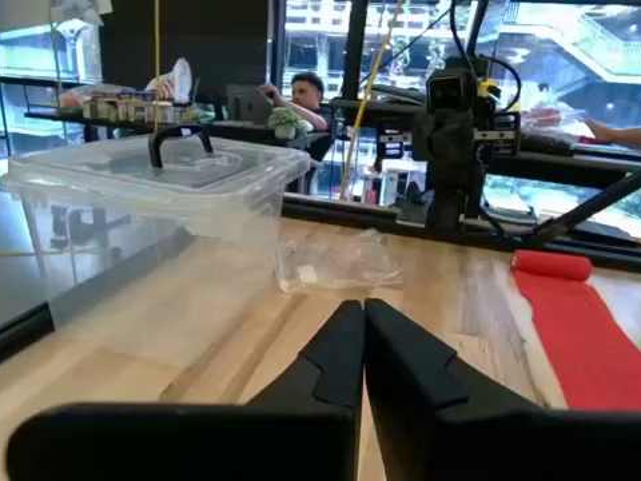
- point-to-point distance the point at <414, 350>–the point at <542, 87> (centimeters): 380.9
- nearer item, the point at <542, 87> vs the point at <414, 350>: point at <414, 350>
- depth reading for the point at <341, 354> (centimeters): 7.3
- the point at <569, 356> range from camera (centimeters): 44.9
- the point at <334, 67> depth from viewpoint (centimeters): 330.7
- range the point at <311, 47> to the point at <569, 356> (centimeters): 330.0
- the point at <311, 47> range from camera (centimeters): 331.6
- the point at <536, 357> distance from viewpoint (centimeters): 44.3
